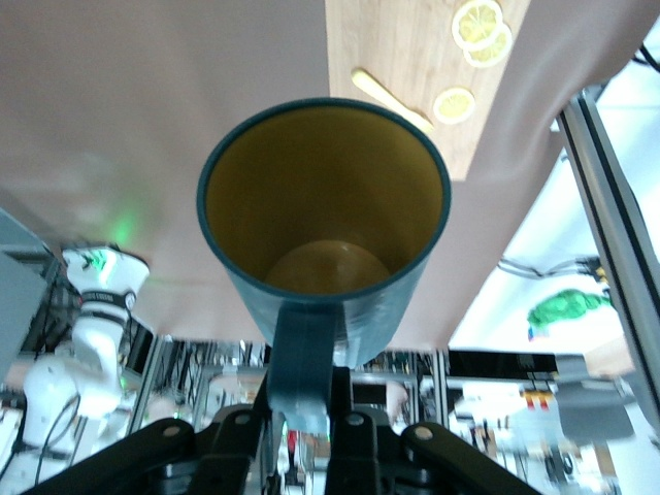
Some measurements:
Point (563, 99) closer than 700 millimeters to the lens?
yes
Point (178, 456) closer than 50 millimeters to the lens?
no
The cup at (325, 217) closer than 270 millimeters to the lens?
yes
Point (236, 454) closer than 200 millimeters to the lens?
yes
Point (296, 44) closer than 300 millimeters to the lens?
no
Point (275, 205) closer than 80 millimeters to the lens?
no
